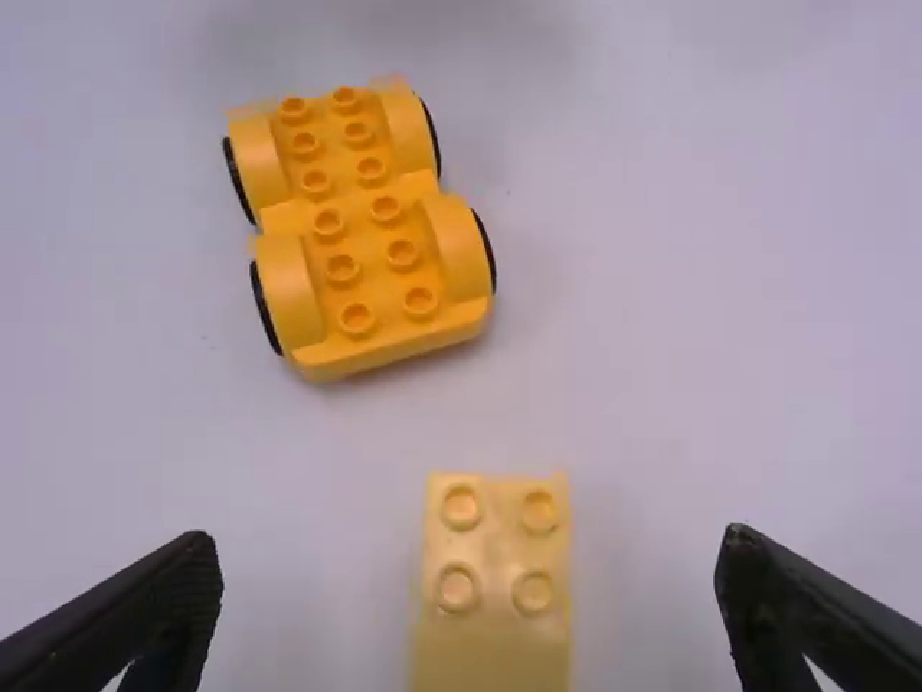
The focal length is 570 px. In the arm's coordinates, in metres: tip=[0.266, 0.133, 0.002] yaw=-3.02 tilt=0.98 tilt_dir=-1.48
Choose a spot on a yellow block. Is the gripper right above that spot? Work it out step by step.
Yellow block: pixel (494, 636)
Spot straight below the gripper: (463, 577)
Error right in the picture: about 0.007 m
Error up in the picture: about -0.011 m
Picture right, in the arm's axes = (cos(yaw), sin(yaw)) = (cos(-3.02), sin(-3.02)) = (-0.993, -0.121)
Picture up, in the arm's axes = (-sin(yaw), cos(yaw)) = (0.121, -0.993)
Move = error right * picture right + error up * picture up = 0.007 * (-0.993, -0.121) + (-0.011) * (0.121, -0.993) = (-0.008, 0.010) m
Target = tip + move = (0.266, 0.133) + (-0.008, 0.010) = (0.258, 0.143) m
Length of the move = sqrt((-0.008)^2 + 0.010^2) = 0.013 m
Lined up (within 0.02 m)? 0.013 < 0.02, so yes
